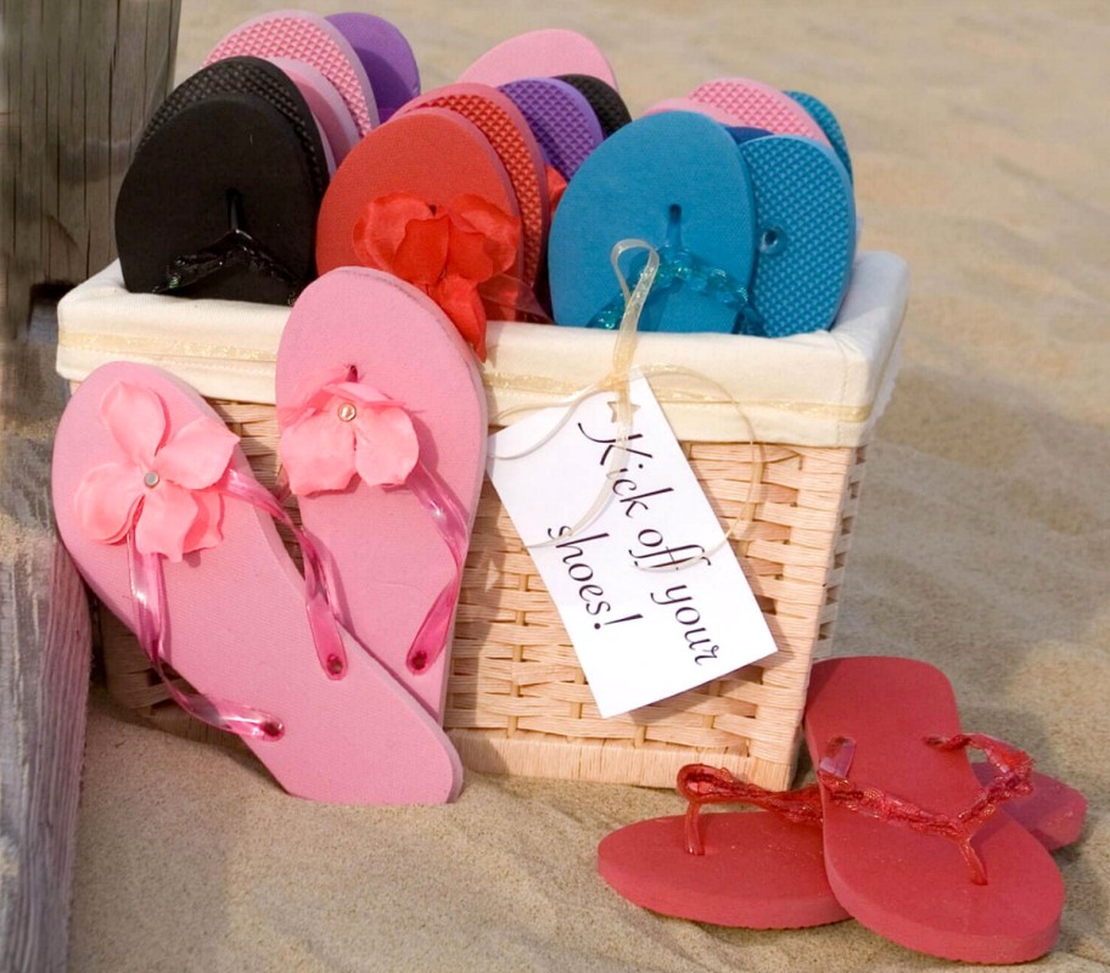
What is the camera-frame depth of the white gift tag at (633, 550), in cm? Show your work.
Edges: (548, 407), (684, 692)
Actual span across the line of sight ≈ 14.4 cm
Apparent span = √((684 − 548)² + (692 − 407)²) = 316 px
Focal length ≈ 3770 px
Depth = focal length × actual span ÷ apparent span = 3770 × 14.4 ÷ 316 = 171.8 cm
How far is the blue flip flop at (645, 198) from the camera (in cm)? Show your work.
Edges: (651, 114), (651, 331)
Actual span across the line of sight ≈ 9.9 cm
Apparent span = 331 − 114 = 217 px
Depth = focal length × actual span ÷ apparent span = 3770 × 9.9 ÷ 217 = 172.0 cm
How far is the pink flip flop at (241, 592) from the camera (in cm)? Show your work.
Edges: (91, 373), (397, 803)
Actual span across the line of sight ≈ 24.0 cm
Apparent span = √((397 − 91)² + (803 − 373)²) = 528 px
Depth = focal length × actual span ÷ apparent span = 3770 × 24.0 ÷ 528 = 171.4 cm
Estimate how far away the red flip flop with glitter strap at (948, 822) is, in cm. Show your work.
Edges: (933, 667), (934, 957)
Actual span across the line of sight ≈ 13.0 cm
Apparent span = √((934 − 933)² + (957 − 667)²) = 290 px
Depth = focal length × actual span ÷ apparent span = 3770 × 13.0 ÷ 290 = 169.0 cm
